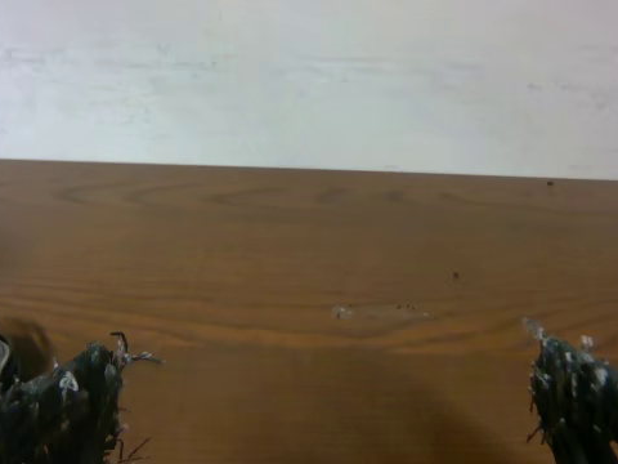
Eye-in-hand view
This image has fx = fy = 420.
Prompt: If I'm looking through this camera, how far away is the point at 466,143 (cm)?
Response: 59.4

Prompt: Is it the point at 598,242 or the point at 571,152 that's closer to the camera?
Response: point at 598,242

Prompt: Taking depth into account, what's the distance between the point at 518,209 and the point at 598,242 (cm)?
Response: 9.7

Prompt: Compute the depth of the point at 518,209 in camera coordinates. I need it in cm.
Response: 53.2

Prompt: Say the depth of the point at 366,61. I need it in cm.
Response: 54.2

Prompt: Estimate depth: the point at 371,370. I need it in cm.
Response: 30.7

